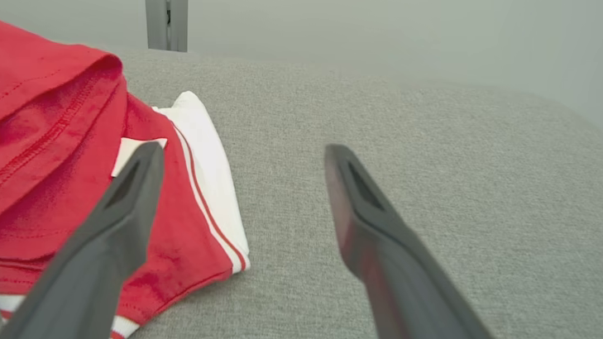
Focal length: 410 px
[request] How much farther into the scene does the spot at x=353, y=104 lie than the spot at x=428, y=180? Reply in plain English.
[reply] by 7.5 centimetres
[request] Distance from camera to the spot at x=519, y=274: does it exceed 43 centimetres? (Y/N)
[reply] N
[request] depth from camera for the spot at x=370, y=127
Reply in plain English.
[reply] Roughly 35.8 centimetres from the viewpoint.
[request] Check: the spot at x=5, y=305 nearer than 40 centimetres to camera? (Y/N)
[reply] Y
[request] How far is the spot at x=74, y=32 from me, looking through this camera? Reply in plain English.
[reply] 67.5 centimetres or so.
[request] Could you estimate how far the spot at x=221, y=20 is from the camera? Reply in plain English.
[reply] 70.0 centimetres or so.
